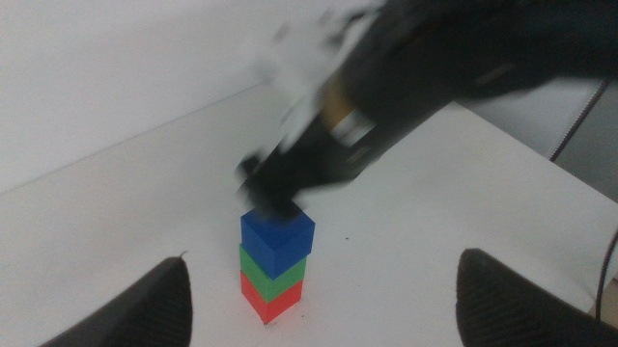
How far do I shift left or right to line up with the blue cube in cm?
Left by 3.3 cm
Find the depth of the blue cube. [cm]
~39.6 cm
